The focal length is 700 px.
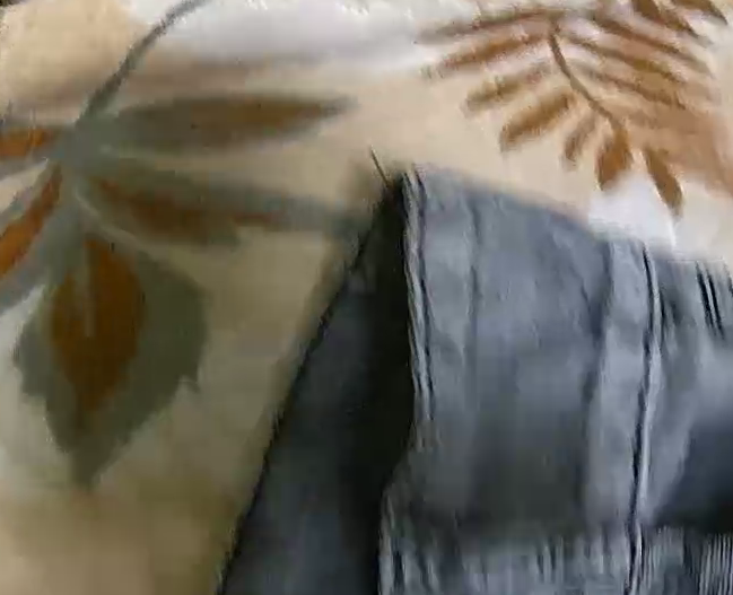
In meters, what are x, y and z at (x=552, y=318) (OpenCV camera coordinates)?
(0.046, 0.005, 0.169)

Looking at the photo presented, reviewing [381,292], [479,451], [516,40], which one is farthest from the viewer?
[516,40]

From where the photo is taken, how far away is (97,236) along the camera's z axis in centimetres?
19.8

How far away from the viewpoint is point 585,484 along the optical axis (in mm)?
156

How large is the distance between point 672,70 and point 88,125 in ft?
0.661

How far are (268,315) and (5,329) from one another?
0.080 m

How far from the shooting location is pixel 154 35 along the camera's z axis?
8.02 inches

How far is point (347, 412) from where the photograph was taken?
0.559 ft

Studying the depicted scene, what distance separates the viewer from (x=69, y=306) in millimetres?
189

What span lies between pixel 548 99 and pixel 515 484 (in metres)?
0.131

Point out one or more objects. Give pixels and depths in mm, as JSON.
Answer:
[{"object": "leaf-patterned blanket", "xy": [328, 77], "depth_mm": 218}]

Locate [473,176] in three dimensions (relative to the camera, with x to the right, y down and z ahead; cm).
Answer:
(3.1, -3.7, 20.9)

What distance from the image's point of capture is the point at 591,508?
154 millimetres

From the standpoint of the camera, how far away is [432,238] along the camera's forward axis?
0.169 meters

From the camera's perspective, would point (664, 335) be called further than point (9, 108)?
No

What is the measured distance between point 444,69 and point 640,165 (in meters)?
0.072

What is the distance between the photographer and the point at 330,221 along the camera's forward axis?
20.1cm

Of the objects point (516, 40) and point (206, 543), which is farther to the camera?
point (516, 40)
